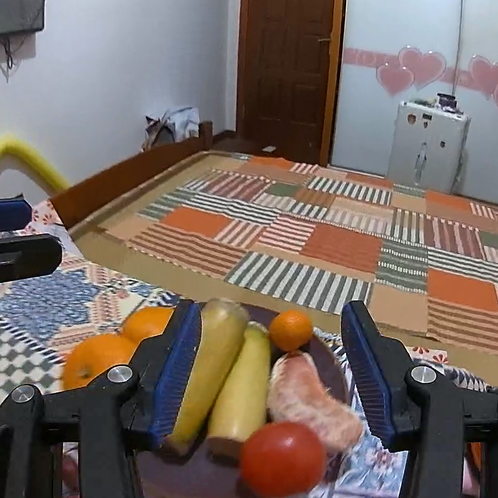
If I tell someone to run a cable straight from the camera to one object, which needs less cable, the red tomato at (283, 459) or the small orange at (292, 327)?
The red tomato.
Cropping slivers off the image's lower edge, which object is lost sooner, the red tomato at (283, 459) or the small orange at (292, 327)?
The red tomato.
A gripper starting at the camera moves straight at a fixed speed. Which of the small orange at (292, 327) or the red tomato at (283, 459) takes less time to reach?
The red tomato.
